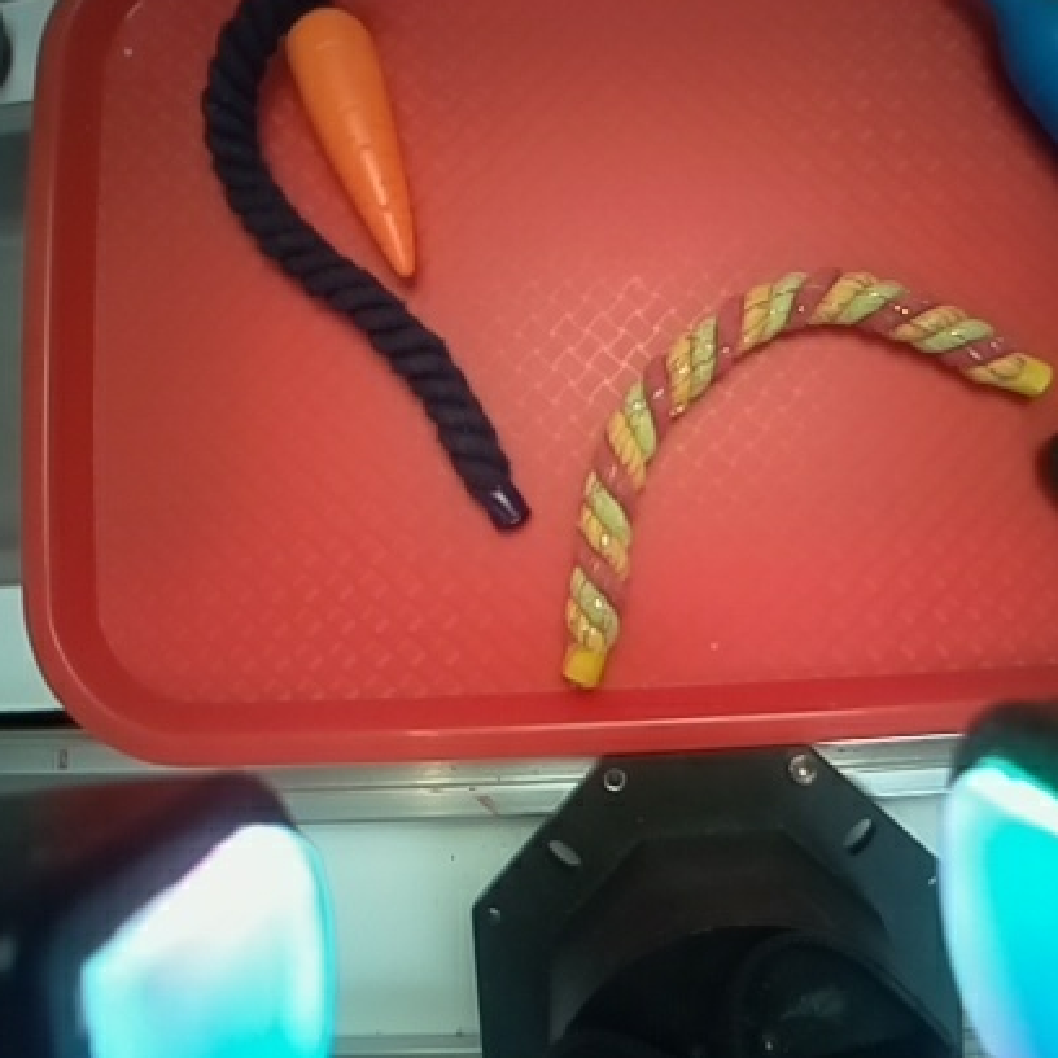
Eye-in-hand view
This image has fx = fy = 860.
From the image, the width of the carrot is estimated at 2.6 cm.
